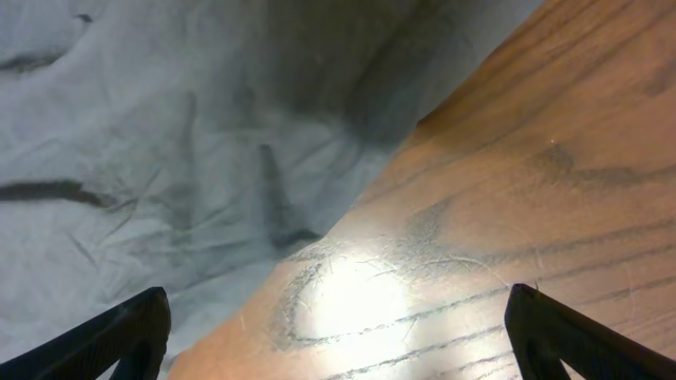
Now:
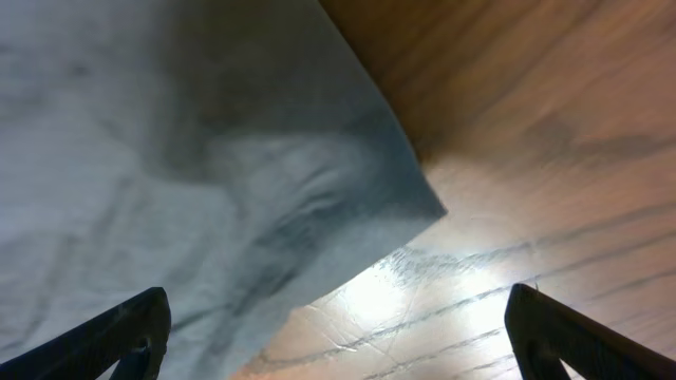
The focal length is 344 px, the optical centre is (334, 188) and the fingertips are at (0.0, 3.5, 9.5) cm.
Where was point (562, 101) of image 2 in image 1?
[566, 136]
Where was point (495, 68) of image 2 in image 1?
[515, 105]
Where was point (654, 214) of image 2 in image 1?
[636, 234]
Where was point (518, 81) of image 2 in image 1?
[532, 117]
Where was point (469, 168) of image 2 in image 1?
[489, 181]
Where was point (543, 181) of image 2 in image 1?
[548, 198]
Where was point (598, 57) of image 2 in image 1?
[594, 106]
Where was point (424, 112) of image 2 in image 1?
[457, 133]
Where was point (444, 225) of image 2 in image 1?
[465, 227]
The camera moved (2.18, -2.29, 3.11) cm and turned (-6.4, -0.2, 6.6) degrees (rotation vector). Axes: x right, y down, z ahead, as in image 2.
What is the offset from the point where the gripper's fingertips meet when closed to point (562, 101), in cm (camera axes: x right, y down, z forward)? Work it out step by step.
Same point in image 1: (566, 136)
Lens distortion: small
Corrected for the turn = (566, 136) rotated by (6.4, 0.2, -6.6) degrees = (564, 68)
Shift in y = 68 - 101 = -33 px
Pixels from centre = 68 - 188 = -120 px
Depth = (focal length * move down - pixels from centre * move ahead) / shift = (344 * (-2.29) - (-120) * 3.11) / (-33) = (-787.76 - (-373.2)) / (-33) = -414.56 / (-33) = 12.6 cm
Right of the camera = (x - centre x) * depth / focal length = (562 - 334) * 12.6 / 344 = 8.4 cm
Down from the camera = (y - centre y) * depth / focal length = (101 - 188) * 12.6 / 344 = -3.2 cm
Offset = (right, down, depth) - fingertips = (8.4, -3.2, 12.6) - (0.0, 3.5, 9.5) = (8.4, -6.7, 3.1) cm
Between the fingers? no
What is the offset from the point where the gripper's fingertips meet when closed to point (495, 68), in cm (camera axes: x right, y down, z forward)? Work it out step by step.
Same point in image 1: (515, 105)
Lens distortion: small
Corrected for the turn = (515, 105) rotated by (6.4, 0.2, -6.6) degrees = (510, 41)
Shift in y = 41 - 68 = -27 px
Pixels from centre = 41 - 188 = -147 px
Depth = (focal length * move down - pixels from centre * move ahead) / shift = (344 * (-2.29) - (-147) * 3.11) / (-27) = (-787.76 - (-457.17)) / (-27) = -330.59 / (-27) = 12.2 cm
Right of the camera = (x - centre x) * depth / focal length = (495 - 334) * 12.2 / 344 = 5.7 cm
Down from the camera = (y - centre y) * depth / focal length = (68 - 188) * 12.2 / 344 = -4.3 cm
Offset = (right, down, depth) - fingertips = (5.7, -4.3, 12.2) - (0.0, 3.5, 9.5) = (5.7, -7.8, 2.7) cm
Between the fingers? no
